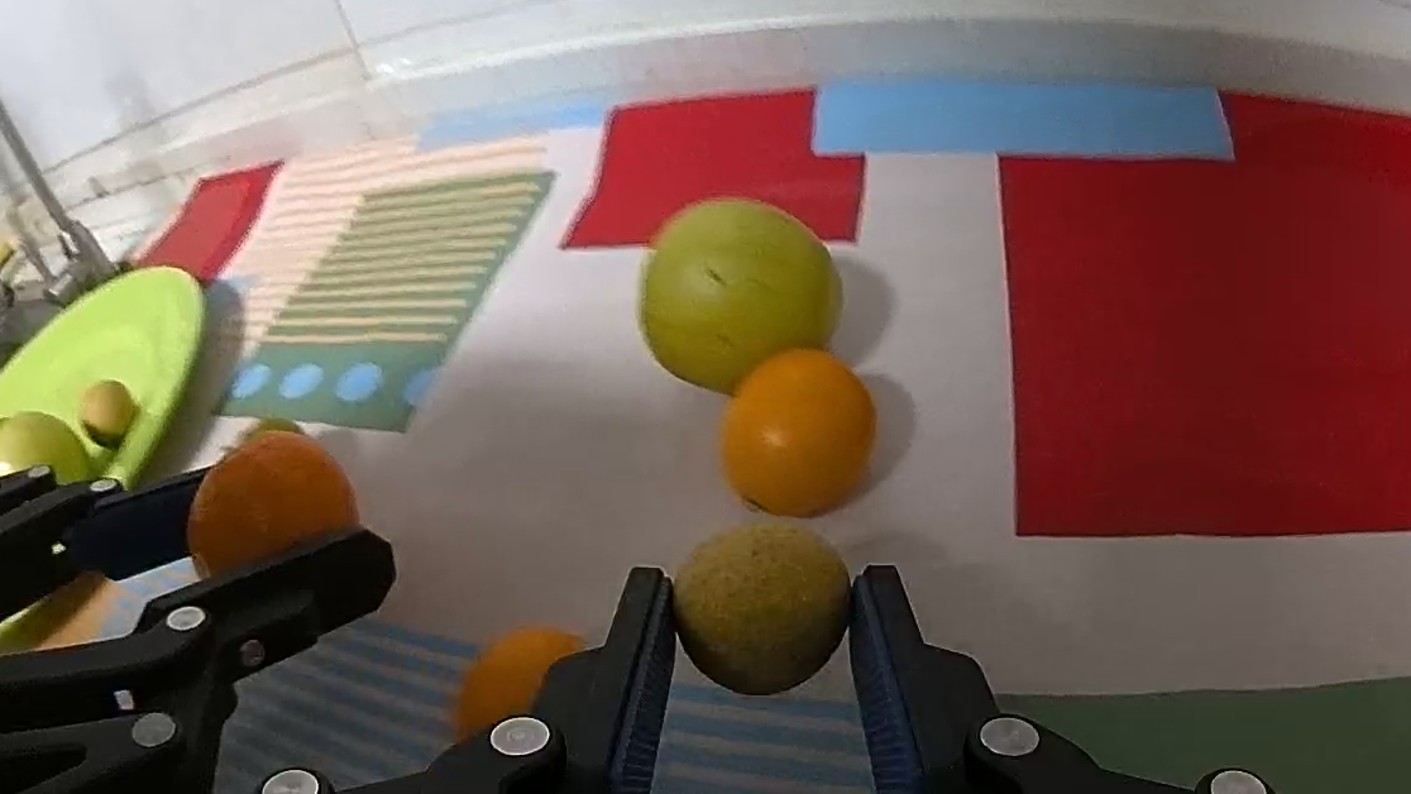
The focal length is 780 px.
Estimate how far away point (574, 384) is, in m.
0.222
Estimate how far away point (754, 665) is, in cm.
10.8
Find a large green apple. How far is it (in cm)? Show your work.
Position in the image: (739, 282)
Opposite edges: (644, 332), (820, 244)
Size in the image = sqrt((820 - 644)**2 + (332 - 244)**2) = 197 px
Real size ~ 4.8 cm
Depth = focal length * real size / size in the image = 780 * 4.8 / 197 = 19.0 cm
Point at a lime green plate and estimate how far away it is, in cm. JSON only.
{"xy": [134, 328], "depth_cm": 28.4}
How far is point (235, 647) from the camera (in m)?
0.105
